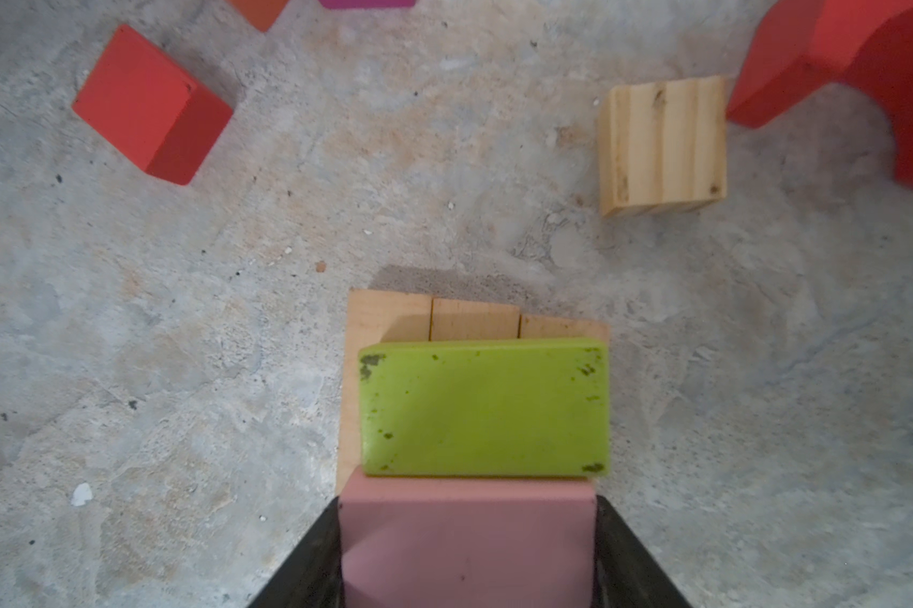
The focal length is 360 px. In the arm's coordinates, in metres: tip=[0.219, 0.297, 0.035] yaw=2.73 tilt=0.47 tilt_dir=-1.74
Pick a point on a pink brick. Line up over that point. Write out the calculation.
Pink brick: at (468, 555)
Going straight down, the gripper lands at: (466, 518)
Offset right in the image ≈ 0.002 m
Offset up in the image ≈ -0.004 m
Image right, in the arm's axes = (cos(yaw), sin(yaw)) = (cos(2.73), sin(2.73)) = (-0.916, 0.400)
Image up, in the arm's axes = (-sin(yaw), cos(yaw)) = (-0.400, -0.916)
Move = offset right × image right + offset up × image up = 0.002 × (-0.916, 0.400) + (-0.004) × (-0.400, -0.916) = (0.000, 0.004) m
Target = tip + move = (0.219, 0.297) + (0.000, 0.004) = (0.219, 0.301) m
Length of the move = √(0.000² + 0.004²) = 0.004 m
Lined up to begin with (within 0.02 m)? 0.004 < 0.02, so yes
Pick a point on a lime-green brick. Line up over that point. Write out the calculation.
Lime-green brick: at (484, 408)
Going straight down, the gripper lands at: (466, 518)
Offset right in the image ≈ 0.005 m
Offset up in the image ≈ 0.028 m
Image right, in the arm's axes = (cos(yaw), sin(yaw)) = (cos(2.73), sin(2.73)) = (-0.916, 0.400)
Image up, in the arm's axes = (-sin(yaw), cos(yaw)) = (-0.400, -0.916)
Move = offset right × image right + offset up × image up = 0.005 × (-0.916, 0.400) + 0.028 × (-0.400, -0.916) = (-0.016, -0.024) m
Target = tip + move = (0.219, 0.297) + (-0.016, -0.024) = (0.203, 0.273) m
Length of the move = √((-0.016)² + (-0.024)²) = 0.029 m
Lined up to begin with (within 0.02 m)? 0.029 ≥ 0.02, so no
